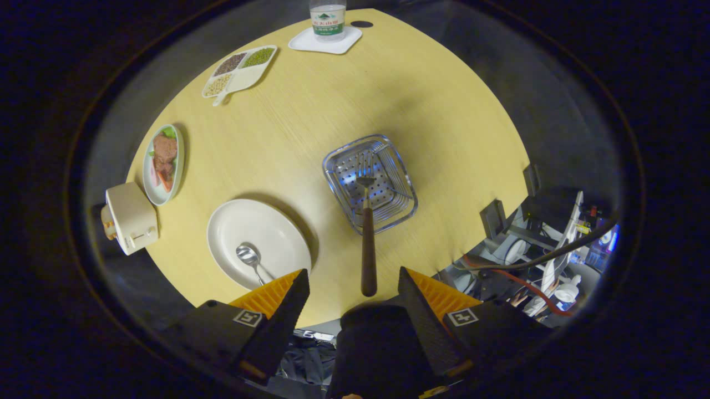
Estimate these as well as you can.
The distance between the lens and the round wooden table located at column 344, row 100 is 253 millimeters.
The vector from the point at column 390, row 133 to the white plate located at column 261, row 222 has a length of 268 millimeters.
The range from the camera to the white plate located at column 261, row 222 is 271 millimeters.
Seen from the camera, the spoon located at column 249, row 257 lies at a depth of 278 millimeters.
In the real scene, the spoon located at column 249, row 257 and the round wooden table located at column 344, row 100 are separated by 357 millimeters, point to point.
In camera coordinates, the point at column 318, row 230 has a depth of 290 millimeters.
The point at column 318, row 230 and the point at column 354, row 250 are 71 millimeters apart.
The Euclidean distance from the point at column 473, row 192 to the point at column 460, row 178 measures 42 millimeters.
